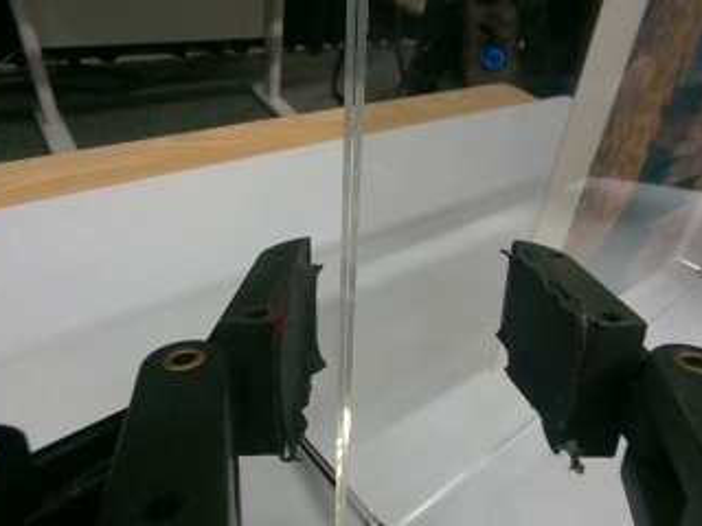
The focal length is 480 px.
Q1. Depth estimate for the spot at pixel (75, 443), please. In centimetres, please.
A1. Roughly 6.5 cm.

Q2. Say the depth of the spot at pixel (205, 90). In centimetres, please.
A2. 192.2 cm or so.

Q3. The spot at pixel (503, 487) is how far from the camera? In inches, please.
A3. Roughly 8.1 in.

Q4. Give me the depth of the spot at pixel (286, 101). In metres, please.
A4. 1.986 m.

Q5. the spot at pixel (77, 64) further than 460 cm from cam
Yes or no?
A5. no

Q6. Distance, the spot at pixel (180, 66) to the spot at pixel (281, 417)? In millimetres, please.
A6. Estimated: 2282 mm.

